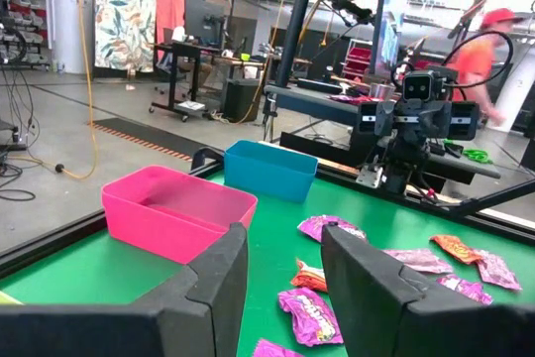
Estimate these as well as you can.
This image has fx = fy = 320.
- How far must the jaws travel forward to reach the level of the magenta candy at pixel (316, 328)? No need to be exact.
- About 16 cm.
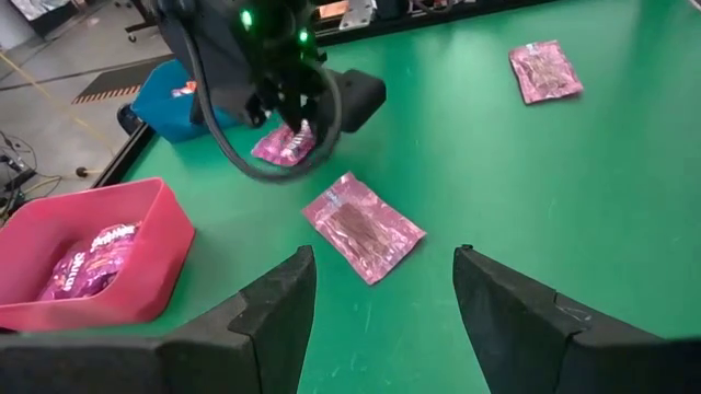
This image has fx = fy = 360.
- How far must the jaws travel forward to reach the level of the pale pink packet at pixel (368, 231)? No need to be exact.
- About 19 cm.
